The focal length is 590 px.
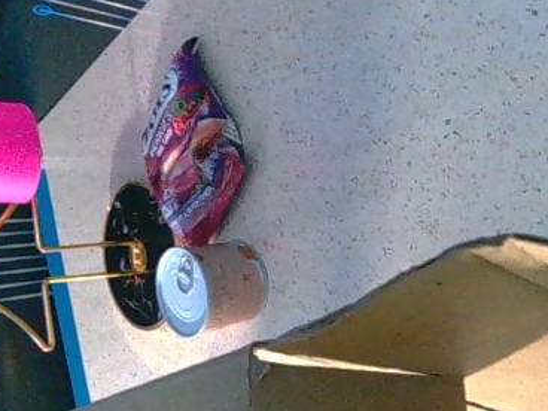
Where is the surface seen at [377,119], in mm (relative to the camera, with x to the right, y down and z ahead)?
(72, -59, 404)

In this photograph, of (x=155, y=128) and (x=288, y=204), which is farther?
(x=155, y=128)

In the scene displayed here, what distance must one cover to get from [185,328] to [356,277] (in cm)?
15.4

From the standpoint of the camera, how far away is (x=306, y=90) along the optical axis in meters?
0.46

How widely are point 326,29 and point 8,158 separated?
265 millimetres

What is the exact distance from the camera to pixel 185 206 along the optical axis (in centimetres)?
51.5

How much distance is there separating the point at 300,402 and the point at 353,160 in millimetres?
344

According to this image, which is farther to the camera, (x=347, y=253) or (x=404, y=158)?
(x=347, y=253)

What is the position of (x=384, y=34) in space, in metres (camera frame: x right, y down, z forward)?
(0.076, -0.115, 0.398)

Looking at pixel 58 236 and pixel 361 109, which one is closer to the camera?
pixel 361 109

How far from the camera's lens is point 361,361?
92mm

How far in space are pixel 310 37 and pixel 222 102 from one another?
0.12m

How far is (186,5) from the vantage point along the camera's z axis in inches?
22.26

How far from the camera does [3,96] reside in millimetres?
748

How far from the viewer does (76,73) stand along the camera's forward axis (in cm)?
73.1

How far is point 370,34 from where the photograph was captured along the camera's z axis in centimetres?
40.7

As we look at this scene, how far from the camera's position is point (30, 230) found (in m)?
0.86

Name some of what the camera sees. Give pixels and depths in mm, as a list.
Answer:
- purple snack bag (194, 161): 501 mm
- small can (215, 291): 460 mm
